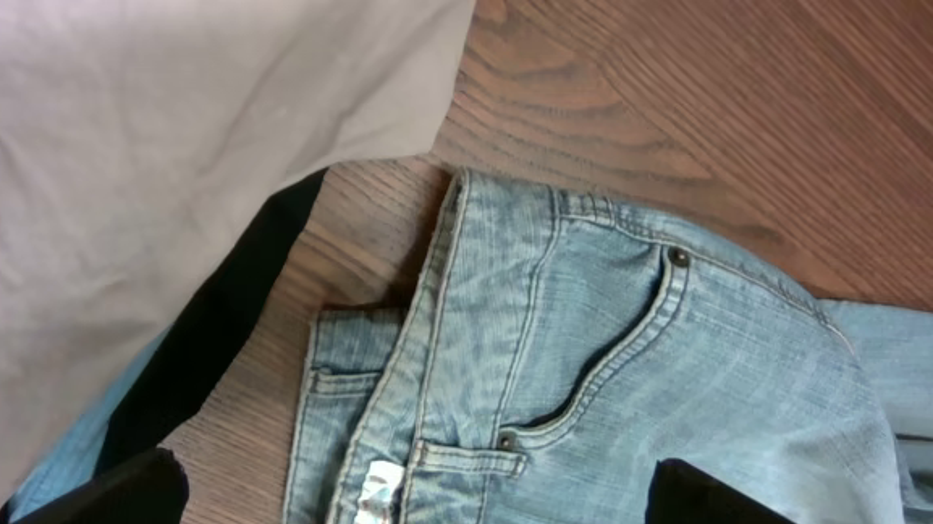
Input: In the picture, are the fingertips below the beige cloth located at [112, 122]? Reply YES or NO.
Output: YES
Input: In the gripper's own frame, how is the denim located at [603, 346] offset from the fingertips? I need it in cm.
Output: right by 8.1, down by 4.9, forward by 12.3
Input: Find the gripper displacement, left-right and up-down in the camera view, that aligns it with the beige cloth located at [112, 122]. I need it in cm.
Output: left by 9.8, up by 4.7
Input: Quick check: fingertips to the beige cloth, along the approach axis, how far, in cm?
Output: 10.5
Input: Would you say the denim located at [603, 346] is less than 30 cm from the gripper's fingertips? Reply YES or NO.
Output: YES
